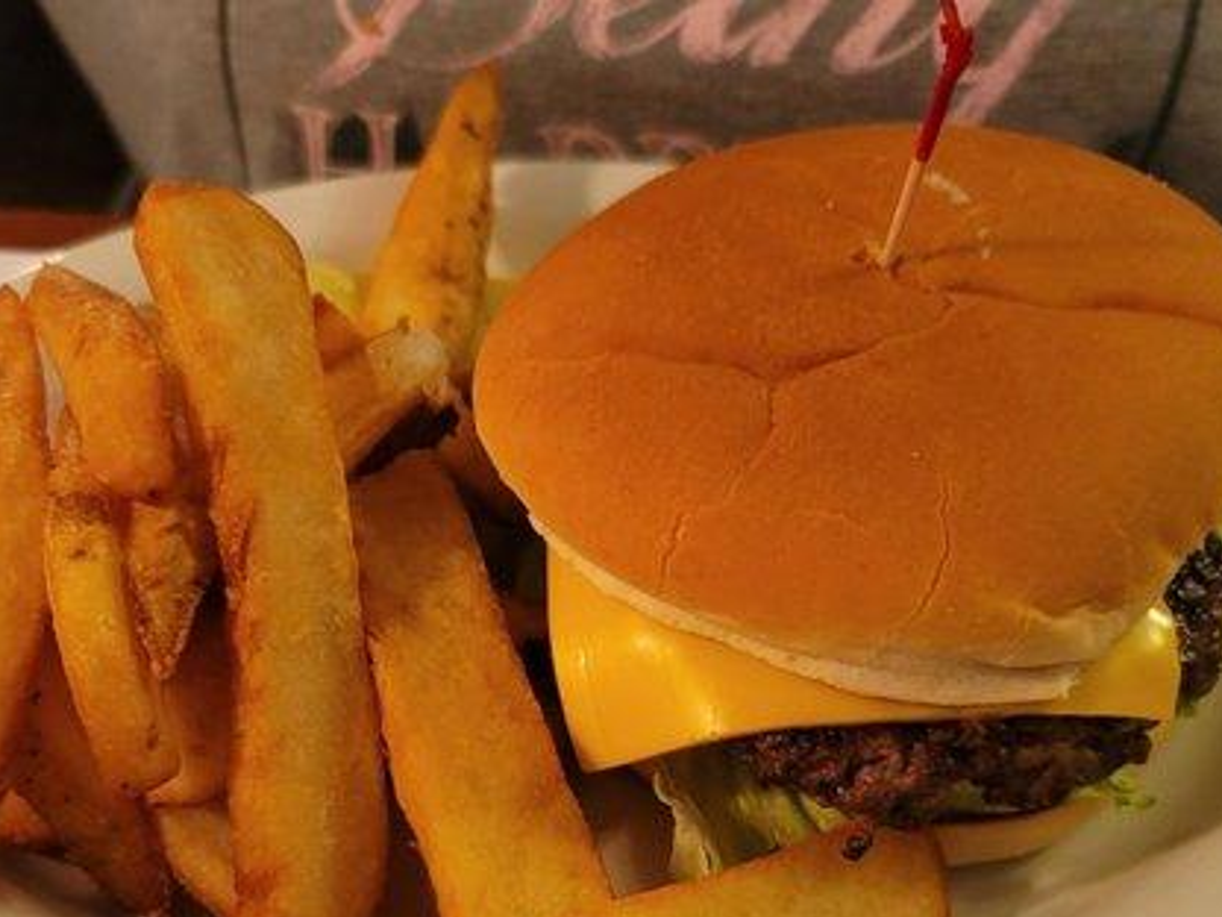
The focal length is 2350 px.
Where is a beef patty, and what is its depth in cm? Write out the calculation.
Pixel: (997, 742)
Endpoints: (768, 783), (1220, 648)
Size in the image = sqrt((1220 - 768)^2 + (783 - 648)^2) = 472 px
Actual size: about 6.4 cm
Depth = focal length * actual size / size in the image = 2350 * 6.4 / 472 = 31.9 cm
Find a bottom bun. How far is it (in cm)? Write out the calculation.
Pixel: (1014, 833)
Endpoints: (941, 850), (1108, 803)
Size in the image = sqrt((1108 - 941)^2 + (850 - 803)^2) = 173 px
Actual size: about 2.5 cm
Depth = focal length * actual size / size in the image = 2350 * 2.5 / 173 = 34.0 cm
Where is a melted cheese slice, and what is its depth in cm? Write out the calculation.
Pixel: (753, 698)
Endpoints: (559, 680), (1176, 692)
Size in the image = sqrt((1176 - 559)^2 + (692 - 680)^2) = 617 px
Actual size: about 8.6 cm
Depth = focal length * actual size / size in the image = 2350 * 8.6 / 617 = 32.8 cm
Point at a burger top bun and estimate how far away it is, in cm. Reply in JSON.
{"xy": [888, 404], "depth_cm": 31.6}
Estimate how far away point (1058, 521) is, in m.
0.308
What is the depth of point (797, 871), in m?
0.307
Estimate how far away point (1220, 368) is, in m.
0.326
